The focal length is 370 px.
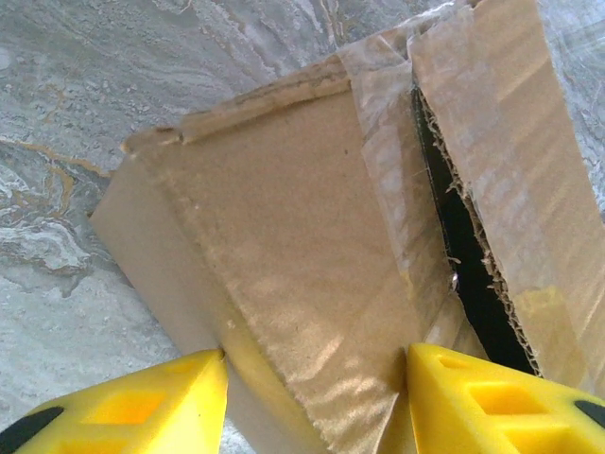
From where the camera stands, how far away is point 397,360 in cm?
8.8

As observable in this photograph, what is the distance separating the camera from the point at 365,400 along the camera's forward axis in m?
0.080

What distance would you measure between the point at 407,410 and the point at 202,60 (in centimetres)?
21.6

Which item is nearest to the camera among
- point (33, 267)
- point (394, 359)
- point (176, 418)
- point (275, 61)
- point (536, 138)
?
point (176, 418)

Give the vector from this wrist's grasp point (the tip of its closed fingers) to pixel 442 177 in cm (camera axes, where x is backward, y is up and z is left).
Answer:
(-0.6, 4.8, -3.5)

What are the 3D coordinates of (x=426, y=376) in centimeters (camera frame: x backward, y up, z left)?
(-7.6, -3.1, -2.4)

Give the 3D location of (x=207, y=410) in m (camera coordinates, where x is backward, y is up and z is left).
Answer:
(-0.079, -0.039, 0.021)

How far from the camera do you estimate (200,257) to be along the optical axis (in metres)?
0.067

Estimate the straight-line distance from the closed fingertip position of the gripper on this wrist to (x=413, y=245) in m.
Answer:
0.040

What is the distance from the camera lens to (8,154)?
0.568 feet

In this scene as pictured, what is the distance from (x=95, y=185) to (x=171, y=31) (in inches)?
3.91

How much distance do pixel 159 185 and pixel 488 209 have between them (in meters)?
0.086

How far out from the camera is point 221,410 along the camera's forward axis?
0.089 meters

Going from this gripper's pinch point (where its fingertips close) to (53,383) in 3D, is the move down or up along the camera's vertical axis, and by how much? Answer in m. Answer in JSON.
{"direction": "down", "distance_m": 0.042}

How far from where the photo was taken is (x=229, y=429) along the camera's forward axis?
8.98 inches

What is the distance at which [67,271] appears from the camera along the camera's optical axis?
0.605 ft

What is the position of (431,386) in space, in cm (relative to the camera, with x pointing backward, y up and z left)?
(-7.3, -3.1, -2.5)

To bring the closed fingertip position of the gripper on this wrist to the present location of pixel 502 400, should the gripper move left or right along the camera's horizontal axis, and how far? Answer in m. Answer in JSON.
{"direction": "right", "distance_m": 0.036}

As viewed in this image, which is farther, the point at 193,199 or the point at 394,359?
the point at 394,359

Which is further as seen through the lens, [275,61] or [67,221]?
[275,61]

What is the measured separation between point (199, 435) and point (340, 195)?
0.057m

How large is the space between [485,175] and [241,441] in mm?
217

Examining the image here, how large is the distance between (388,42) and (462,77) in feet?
0.088

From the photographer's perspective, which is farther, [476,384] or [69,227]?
[69,227]

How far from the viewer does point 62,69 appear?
18.5cm

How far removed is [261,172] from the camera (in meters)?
0.071

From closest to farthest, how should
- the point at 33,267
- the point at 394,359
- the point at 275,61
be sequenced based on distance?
the point at 394,359
the point at 33,267
the point at 275,61
